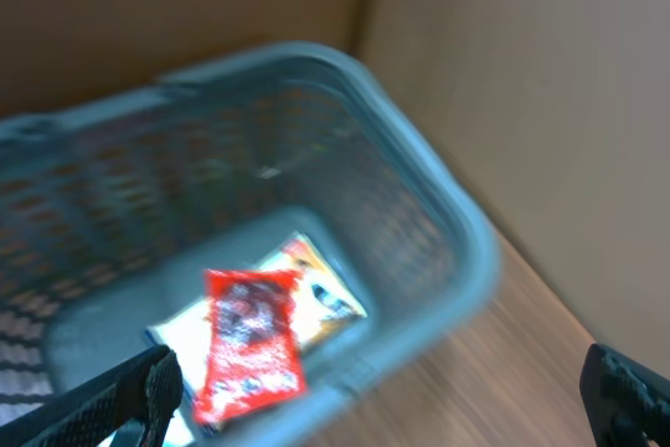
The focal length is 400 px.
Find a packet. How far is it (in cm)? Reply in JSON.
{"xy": [254, 379], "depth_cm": 42.6}
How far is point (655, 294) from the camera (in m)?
0.53
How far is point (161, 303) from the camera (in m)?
0.50
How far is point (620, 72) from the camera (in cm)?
42.7
